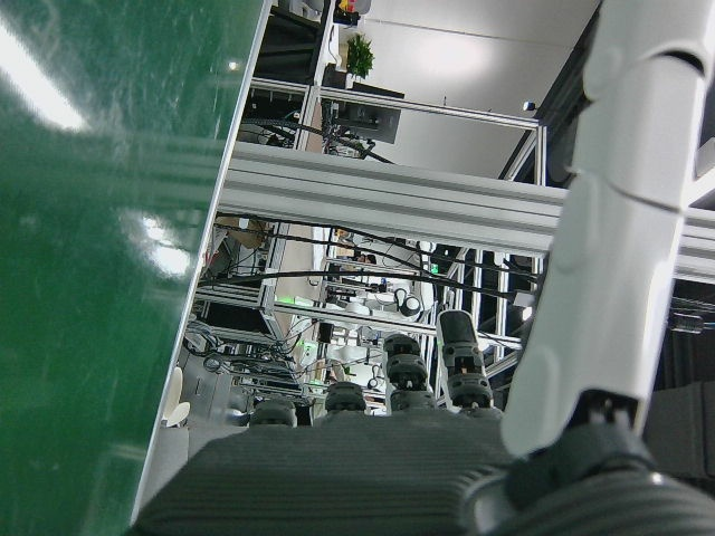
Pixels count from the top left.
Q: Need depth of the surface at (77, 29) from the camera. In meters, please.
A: 0.13 m, roughly.
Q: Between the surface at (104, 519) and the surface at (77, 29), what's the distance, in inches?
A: Approximately 8 in.
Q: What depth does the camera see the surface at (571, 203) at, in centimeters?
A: 9 cm, roughly.
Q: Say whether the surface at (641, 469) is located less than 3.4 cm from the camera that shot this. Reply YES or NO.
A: NO.
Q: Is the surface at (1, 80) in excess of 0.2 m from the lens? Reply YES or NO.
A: NO.
